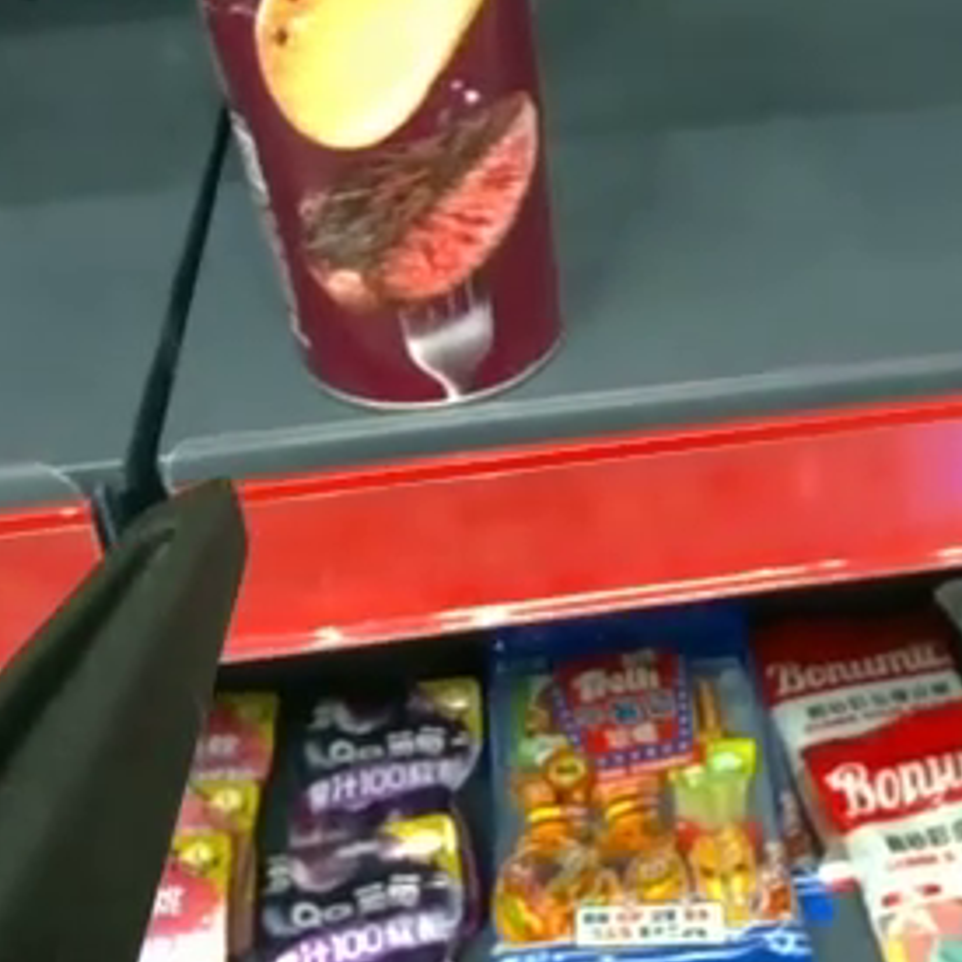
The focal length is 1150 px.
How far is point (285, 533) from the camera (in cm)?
25.5
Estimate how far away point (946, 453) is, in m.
0.26
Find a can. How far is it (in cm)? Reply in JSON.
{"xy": [365, 15], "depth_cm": 20.5}
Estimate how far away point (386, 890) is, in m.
0.62
